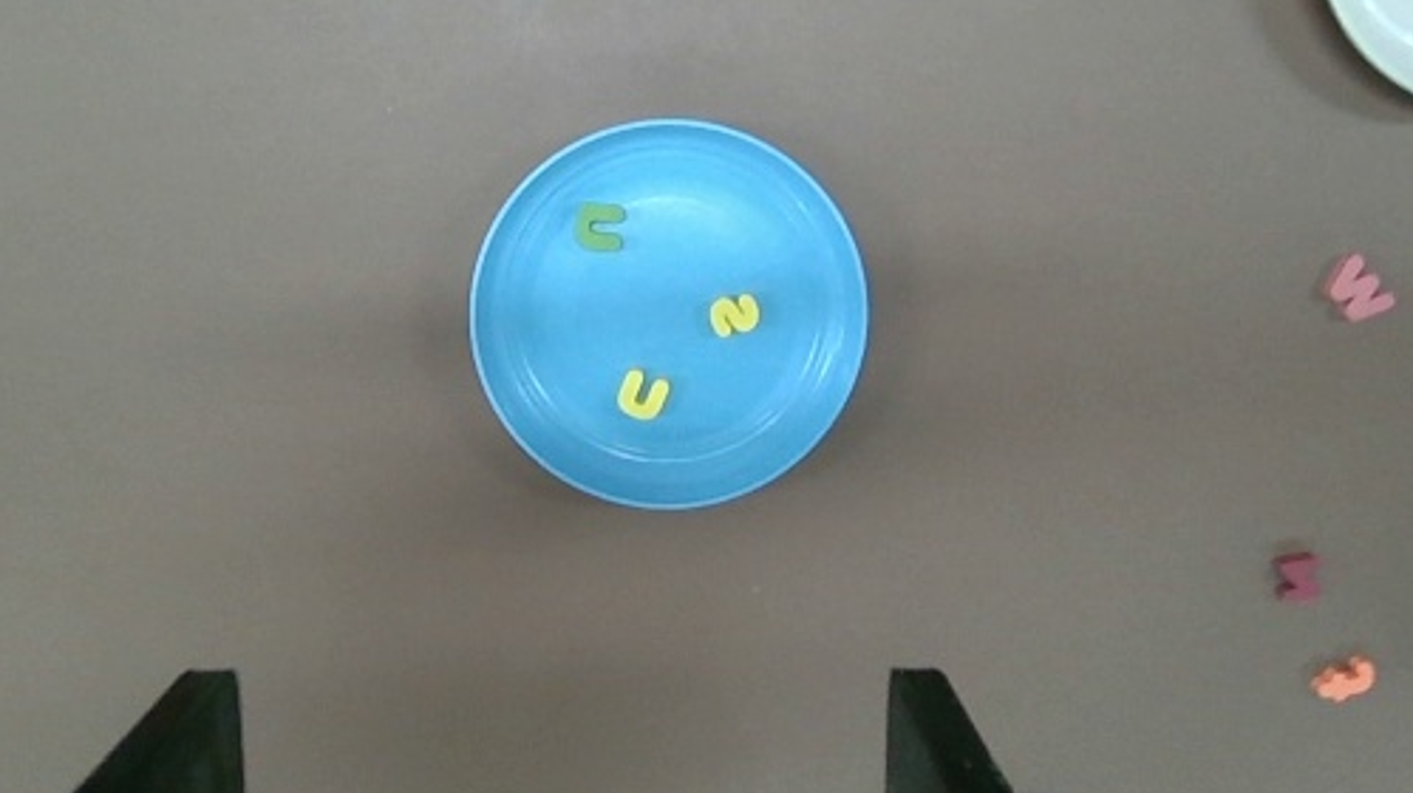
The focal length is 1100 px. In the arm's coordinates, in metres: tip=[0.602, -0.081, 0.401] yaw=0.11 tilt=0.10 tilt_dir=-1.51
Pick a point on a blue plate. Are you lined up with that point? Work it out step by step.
Blue plate: at (686, 196)
Where the gripper would land: (620, 253)
Offset right in the picture ≈ 0.034 m
Offset up in the picture ≈ 0.027 m
Picture right, in the arm's axes = (cos(yaw), sin(yaw)) = (cos(0.11), sin(0.11)) = (0.994, 0.110)
Picture up, in the arm's axes = (-sin(yaw), cos(yaw)) = (-0.110, 0.994)
Move = offset right * picture right + offset up * picture up = 0.034 * (0.994, 0.110) + 0.027 * (-0.110, 0.994) = (0.031, 0.031) m
New position = tip + move = (0.602, -0.081) + (0.031, 0.031) = (0.633, -0.050) m
Distance to move = sqrt(0.031^2 + 0.031^2) = 0.044 m
Lined up (within 0.02 m)? 0.044 >= 0.02, so no
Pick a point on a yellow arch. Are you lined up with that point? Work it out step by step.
Yellow arch: at (641, 397)
Where the gripper would land: (620, 253)
Offset right in the picture ≈ 0.009 m
Offset up in the picture ≈ -0.075 m
Picture right, in the arm's axes = (cos(yaw), sin(yaw)) = (cos(0.11), sin(0.11)) = (0.994, 0.110)
Picture up, in the arm's axes = (-sin(yaw), cos(yaw)) = (-0.110, 0.994)
Move = offset right * picture right + offset up * picture up = 0.009 * (0.994, 0.110) + (-0.075) * (-0.110, 0.994) = (0.017, -0.074) m
New position = tip + move = (0.602, -0.081) + (0.017, -0.074) = (0.619, -0.155) m
Distance to move = sqrt(0.017^2 + (-0.074)^2) = 0.076 m
Lined up (within 0.02 m)? 0.076 >= 0.02, so no
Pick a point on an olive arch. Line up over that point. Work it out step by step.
Olive arch: at (604, 230)
Where the gripper would land: (620, 253)
Offset right in the picture ≈ -0.008 m
Offset up in the picture ≈ 0.011 m
Picture right, in the arm's axes = (cos(yaw), sin(yaw)) = (cos(0.11), sin(0.11)) = (0.994, 0.110)
Picture up, in the arm's axes = (-sin(yaw), cos(yaw)) = (-0.110, 0.994)
Move = offset right * picture right + offset up * picture up = -0.008 * (0.994, 0.110) + 0.011 * (-0.110, 0.994) = (-0.009, 0.010) m
New position = tip + move = (0.602, -0.081) + (-0.009, 0.010) = (0.593, -0.071) m
Distance to move = sqrt((-0.009)^2 + 0.010^2) = 0.013 m
Lined up before moving (within 0.02 m)? 0.013 < 0.02, so yes
